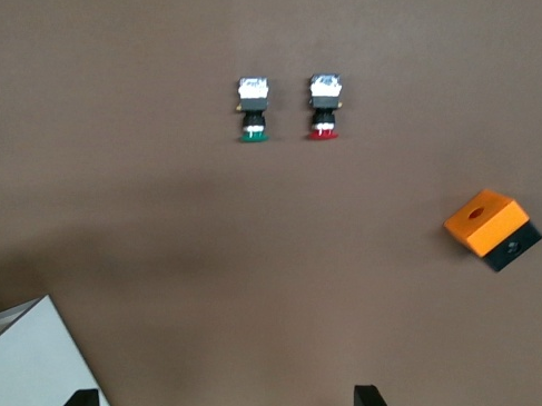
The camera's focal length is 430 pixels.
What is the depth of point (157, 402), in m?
0.709
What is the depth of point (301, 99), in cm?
56.1
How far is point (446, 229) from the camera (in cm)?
60.4
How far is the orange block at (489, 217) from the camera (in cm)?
50.9
